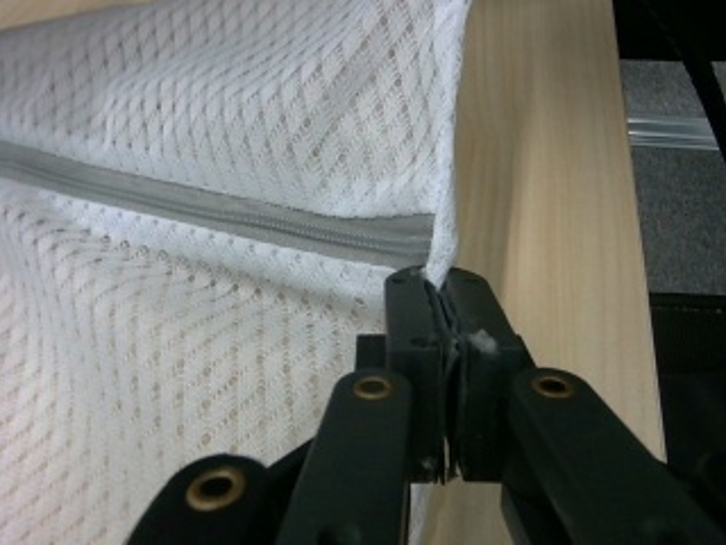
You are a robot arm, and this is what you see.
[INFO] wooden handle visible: no
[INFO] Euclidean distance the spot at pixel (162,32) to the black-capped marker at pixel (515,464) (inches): black-capped marker not visible
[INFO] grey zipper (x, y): (173,205)
